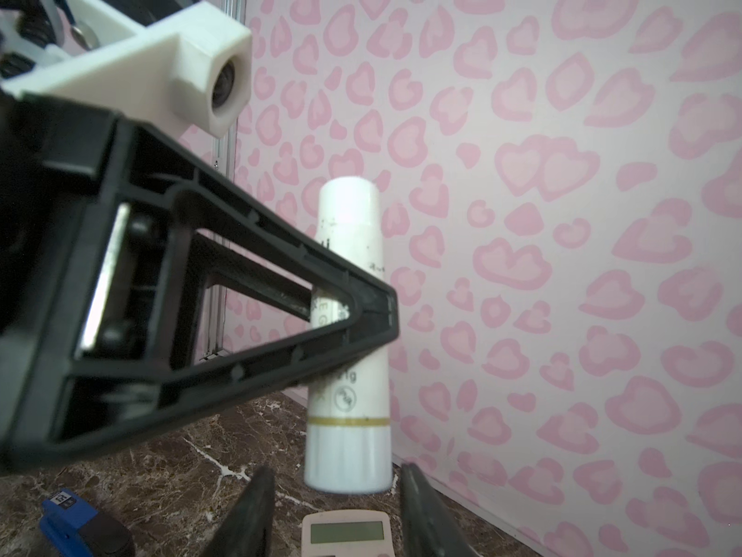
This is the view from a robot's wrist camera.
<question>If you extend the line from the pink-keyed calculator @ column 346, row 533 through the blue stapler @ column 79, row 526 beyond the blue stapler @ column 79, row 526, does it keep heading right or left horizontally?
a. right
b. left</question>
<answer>b</answer>
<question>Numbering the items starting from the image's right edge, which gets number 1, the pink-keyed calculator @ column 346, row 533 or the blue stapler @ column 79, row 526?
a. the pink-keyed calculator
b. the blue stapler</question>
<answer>a</answer>
